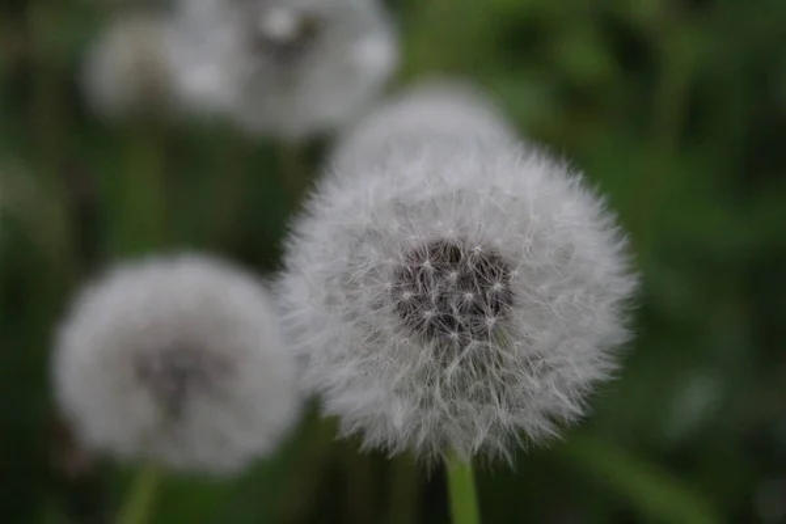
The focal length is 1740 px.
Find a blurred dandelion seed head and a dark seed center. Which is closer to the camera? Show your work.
Blurred dandelion seed head: at (177, 366), depth ≈ 28.7 cm
Dark seed center: at (452, 291), depth ≈ 22.5 cm
Compare the depths: 22.5 < 28.7
Closer: dark seed center
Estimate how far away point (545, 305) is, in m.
0.23
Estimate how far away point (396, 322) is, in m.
0.23
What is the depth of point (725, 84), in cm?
38.4
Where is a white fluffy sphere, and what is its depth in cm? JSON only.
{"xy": [456, 298], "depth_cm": 22.5}
